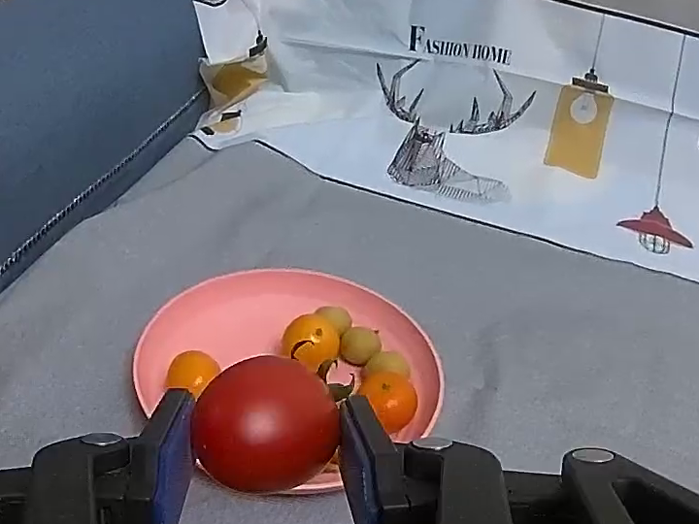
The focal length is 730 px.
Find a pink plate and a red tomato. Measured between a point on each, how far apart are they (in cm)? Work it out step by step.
Pink plate: pixel (229, 318), depth ≈ 51.8 cm
Red tomato: pixel (267, 423), depth ≈ 13.1 cm
Gap in the image plane ≈ 3.6 cm
Depth gap = 51.8 - 13.1 = 38.7 cm
Total distance = √(gap in the image plane² + depth gap²) = √(3.6² + 38.7²) = 38.9 cm
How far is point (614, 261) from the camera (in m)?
0.607
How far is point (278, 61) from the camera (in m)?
0.824
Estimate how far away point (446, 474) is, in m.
0.091
